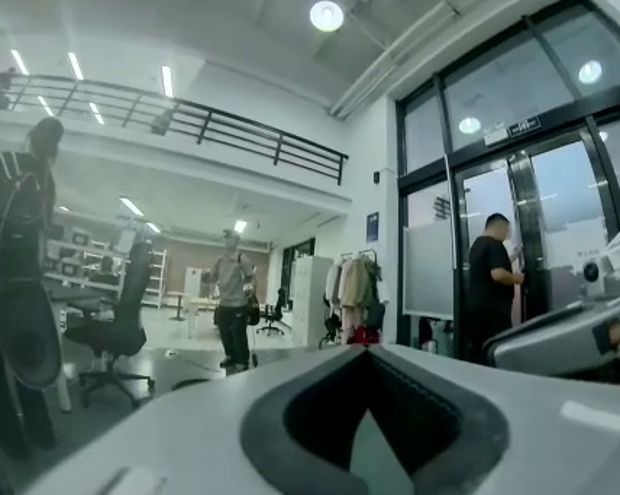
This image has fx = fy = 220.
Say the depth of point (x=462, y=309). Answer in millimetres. 1890 mm from the camera.
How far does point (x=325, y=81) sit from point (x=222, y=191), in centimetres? Roughly 321.5 cm in a straight line.
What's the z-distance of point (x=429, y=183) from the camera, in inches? I'd estimate 99.9 in.
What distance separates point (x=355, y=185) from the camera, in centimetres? It's 369.9 cm away.
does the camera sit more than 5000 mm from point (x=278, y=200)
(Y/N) N.
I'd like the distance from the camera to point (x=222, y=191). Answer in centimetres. Somewhere near 339.0 cm.
